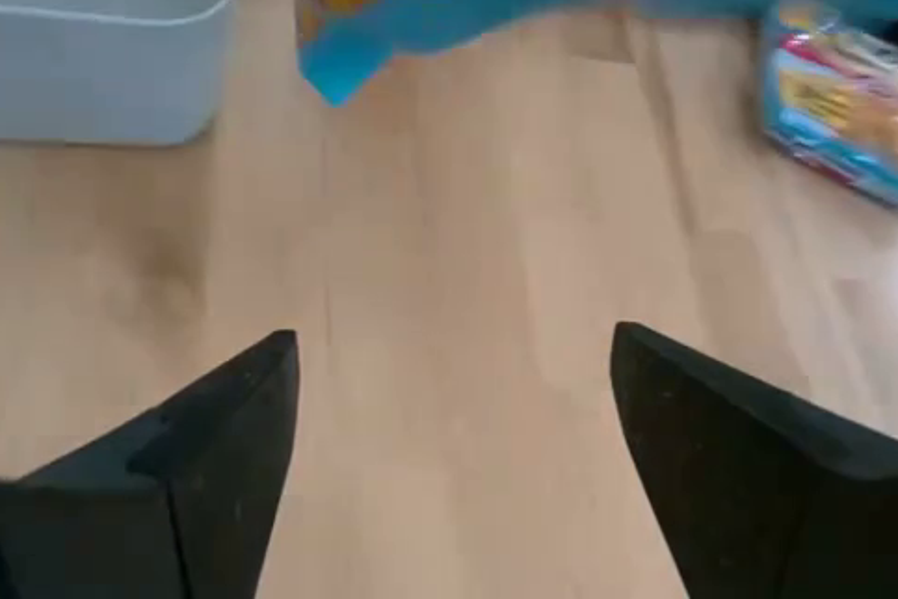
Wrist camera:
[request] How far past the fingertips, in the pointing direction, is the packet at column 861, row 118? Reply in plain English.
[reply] Roughly 10.0 inches.
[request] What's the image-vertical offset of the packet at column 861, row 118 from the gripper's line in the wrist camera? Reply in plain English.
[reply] 0.5 inches up in the wrist view.
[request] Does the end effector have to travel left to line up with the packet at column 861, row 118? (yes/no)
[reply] no
